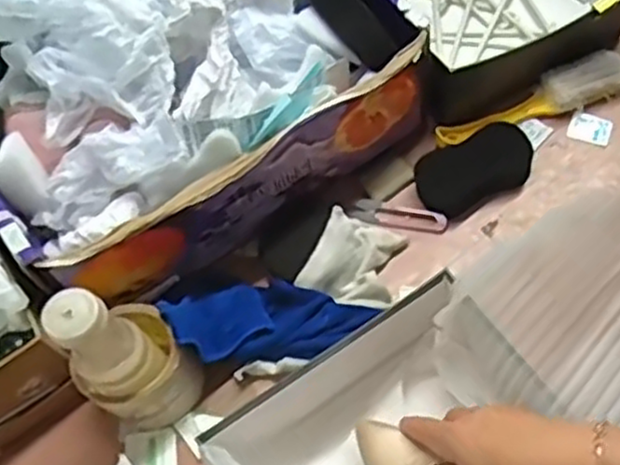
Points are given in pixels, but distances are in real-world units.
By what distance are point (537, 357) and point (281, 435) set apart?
0.836ft

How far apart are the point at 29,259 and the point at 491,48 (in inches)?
20.53

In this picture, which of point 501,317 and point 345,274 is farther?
point 345,274

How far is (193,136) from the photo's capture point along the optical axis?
2.118 feet

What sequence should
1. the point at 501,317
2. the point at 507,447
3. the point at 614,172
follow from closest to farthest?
the point at 507,447, the point at 501,317, the point at 614,172

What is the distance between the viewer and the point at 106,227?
25.15 inches

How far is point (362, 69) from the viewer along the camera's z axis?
70.9cm

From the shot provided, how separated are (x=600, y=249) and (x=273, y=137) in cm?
29.1

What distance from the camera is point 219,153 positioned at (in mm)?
647

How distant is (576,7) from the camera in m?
0.828

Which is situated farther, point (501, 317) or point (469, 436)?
point (501, 317)

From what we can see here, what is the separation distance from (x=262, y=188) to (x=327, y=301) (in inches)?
4.73

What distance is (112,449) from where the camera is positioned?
72.8cm

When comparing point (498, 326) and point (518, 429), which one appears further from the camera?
point (498, 326)

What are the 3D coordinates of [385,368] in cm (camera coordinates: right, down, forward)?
(6.9, 12.2, 66.3)

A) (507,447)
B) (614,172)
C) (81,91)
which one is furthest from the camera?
(614,172)

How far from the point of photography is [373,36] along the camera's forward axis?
0.705 meters

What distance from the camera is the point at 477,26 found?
0.852m

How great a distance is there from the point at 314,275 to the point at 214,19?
0.247 metres

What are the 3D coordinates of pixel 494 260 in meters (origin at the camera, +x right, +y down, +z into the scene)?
(0.144, 0.022, 0.564)

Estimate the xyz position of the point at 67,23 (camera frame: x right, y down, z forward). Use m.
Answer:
(-0.199, -0.176, 0.681)

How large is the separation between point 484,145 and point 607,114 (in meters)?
0.143

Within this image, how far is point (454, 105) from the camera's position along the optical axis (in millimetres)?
804
